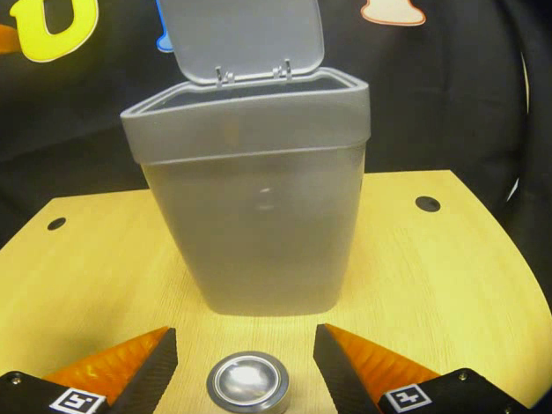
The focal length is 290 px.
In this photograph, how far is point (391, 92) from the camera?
21.93 inches

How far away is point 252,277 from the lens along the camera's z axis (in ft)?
0.903

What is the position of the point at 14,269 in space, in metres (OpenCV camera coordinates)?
(-0.563, 0.151, 0.396)

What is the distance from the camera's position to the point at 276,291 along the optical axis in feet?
0.953

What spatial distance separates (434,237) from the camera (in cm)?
42.0

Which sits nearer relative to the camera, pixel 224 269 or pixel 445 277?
pixel 224 269

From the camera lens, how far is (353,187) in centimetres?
22.6

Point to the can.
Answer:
(247, 386)

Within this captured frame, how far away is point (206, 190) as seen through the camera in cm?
21.4

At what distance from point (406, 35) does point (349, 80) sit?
467mm

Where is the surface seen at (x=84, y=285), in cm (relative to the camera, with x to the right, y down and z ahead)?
(-31.1, 14.6, 36.5)

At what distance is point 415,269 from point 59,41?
0.892 meters

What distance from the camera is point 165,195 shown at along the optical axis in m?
0.221

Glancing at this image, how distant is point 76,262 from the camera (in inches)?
16.27

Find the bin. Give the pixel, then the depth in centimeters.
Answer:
(253, 198), 21.8 centimeters

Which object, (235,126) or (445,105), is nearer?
(235,126)

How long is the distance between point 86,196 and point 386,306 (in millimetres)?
755

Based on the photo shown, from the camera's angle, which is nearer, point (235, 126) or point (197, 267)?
point (235, 126)

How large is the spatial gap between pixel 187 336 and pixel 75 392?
266 millimetres

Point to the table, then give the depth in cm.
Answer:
[446, 277], 34.3 cm
